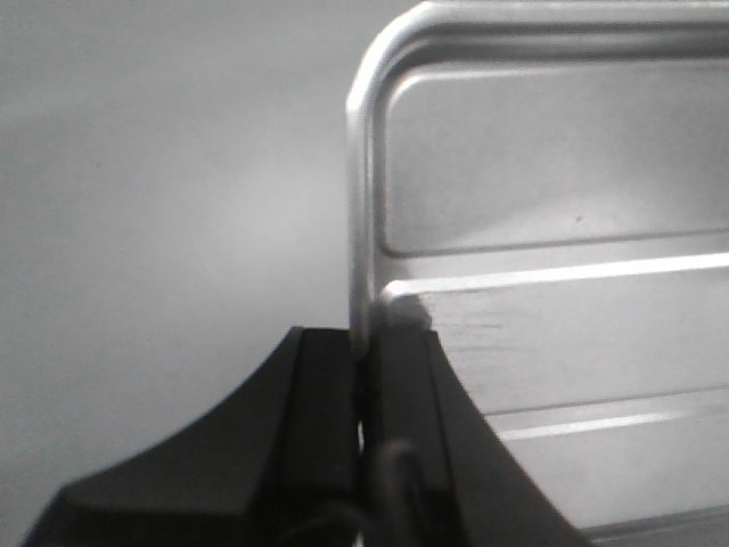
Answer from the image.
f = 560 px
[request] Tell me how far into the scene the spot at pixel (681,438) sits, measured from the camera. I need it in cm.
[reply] approx. 18 centimeters
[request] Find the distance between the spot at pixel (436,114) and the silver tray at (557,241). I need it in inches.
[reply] approx. 2 inches
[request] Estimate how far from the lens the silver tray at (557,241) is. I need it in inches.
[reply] approx. 6 inches
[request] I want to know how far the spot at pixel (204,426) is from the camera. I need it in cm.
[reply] approx. 8 centimeters
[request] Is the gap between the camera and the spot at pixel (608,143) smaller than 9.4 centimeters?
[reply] nope
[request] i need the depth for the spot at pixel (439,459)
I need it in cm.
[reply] approx. 8 centimeters
